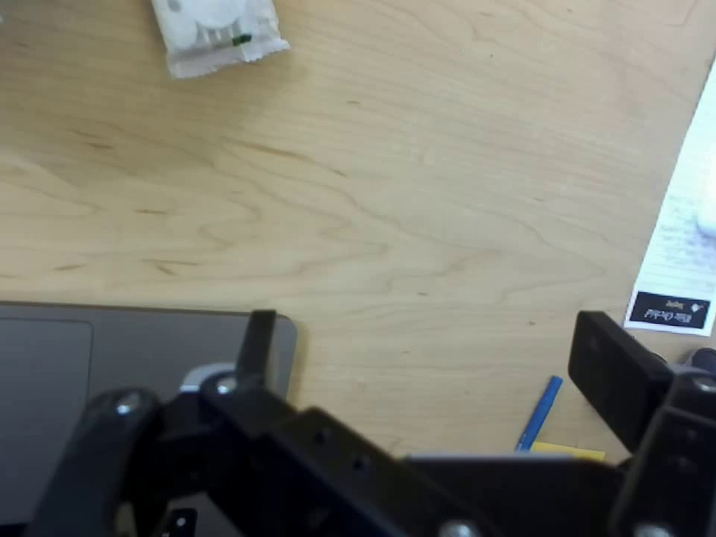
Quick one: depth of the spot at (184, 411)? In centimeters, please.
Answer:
About 11.2 centimeters from the camera.
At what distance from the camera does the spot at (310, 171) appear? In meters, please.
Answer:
Its depth is about 0.276 meters.
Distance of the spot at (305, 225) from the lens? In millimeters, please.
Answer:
Somewhere near 283 millimeters.
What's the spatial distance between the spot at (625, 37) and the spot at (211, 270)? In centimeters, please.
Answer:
Around 27.5 centimeters.
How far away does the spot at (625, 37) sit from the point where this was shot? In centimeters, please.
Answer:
Looks like 33.4 centimeters.
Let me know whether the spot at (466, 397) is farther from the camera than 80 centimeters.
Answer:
no
